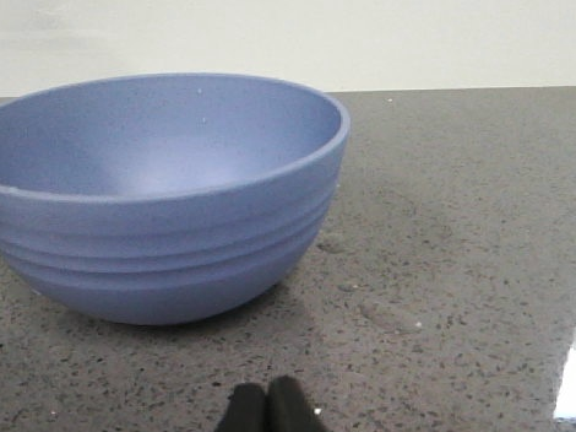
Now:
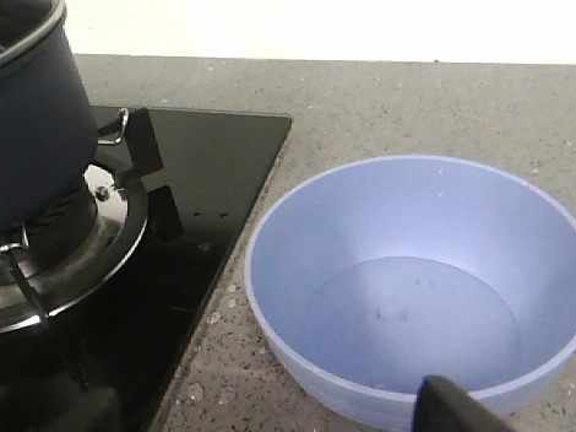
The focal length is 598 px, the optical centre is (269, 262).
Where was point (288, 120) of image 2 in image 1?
hidden
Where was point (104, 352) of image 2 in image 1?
out of view
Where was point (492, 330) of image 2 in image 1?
hidden
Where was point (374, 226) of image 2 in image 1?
[134, 154]
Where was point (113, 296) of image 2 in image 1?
out of view
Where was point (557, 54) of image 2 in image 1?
[328, 85]
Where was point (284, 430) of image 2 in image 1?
[12, 364]
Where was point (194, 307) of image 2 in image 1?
out of view
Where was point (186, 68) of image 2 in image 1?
out of view
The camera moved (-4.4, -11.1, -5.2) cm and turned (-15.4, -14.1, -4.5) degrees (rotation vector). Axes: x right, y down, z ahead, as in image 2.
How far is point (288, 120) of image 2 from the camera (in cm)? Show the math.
In image 1: hidden, so can't triangulate
Estimated depth ≈ 47.2 cm
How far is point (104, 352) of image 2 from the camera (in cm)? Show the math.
In image 1: out of view, so can't triangulate
Estimated depth ≈ 32.8 cm
